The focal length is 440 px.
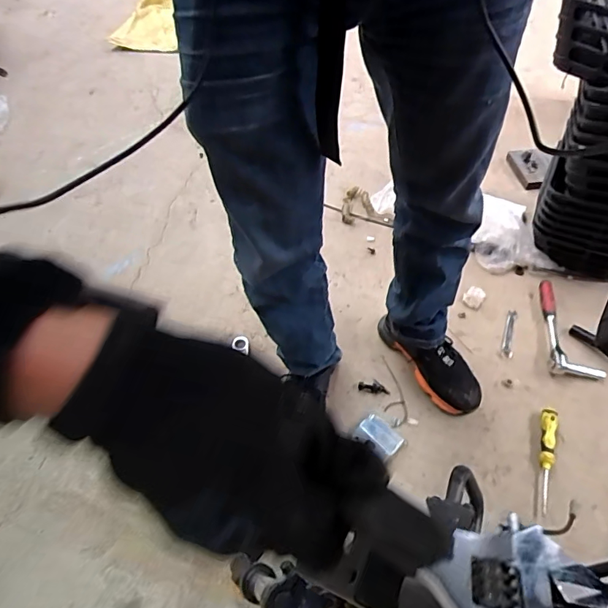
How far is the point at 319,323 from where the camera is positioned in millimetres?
725

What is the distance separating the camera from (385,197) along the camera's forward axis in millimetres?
1267

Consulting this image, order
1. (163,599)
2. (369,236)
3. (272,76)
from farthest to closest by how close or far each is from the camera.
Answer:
(369,236) > (163,599) > (272,76)

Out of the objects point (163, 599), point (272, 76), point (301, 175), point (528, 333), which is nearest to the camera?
point (272, 76)

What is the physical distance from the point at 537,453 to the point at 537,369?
7.60 inches

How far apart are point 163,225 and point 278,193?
892mm

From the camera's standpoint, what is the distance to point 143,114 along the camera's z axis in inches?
65.31

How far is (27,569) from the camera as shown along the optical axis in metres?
0.77

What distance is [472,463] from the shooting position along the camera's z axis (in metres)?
0.83

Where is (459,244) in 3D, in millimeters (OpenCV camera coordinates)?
(255, -97, 721)

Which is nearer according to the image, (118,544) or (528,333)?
(118,544)

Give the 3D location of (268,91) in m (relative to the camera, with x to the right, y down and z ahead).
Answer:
(-0.034, -0.200, 0.414)

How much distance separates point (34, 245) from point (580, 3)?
50.42 inches

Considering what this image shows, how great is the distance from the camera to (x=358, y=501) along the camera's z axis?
7.87 inches

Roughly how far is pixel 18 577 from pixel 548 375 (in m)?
1.07

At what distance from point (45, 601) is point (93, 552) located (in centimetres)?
9.3

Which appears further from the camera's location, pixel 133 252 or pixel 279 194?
pixel 133 252

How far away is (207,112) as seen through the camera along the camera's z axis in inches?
16.82

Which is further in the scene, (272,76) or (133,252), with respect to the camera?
(133,252)

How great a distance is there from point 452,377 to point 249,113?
0.66 m

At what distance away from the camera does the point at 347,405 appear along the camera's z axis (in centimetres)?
91.7

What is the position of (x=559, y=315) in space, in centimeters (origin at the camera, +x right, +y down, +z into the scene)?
(57.9, 2.7, 99.7)

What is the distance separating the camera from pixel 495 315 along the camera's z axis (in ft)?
3.38
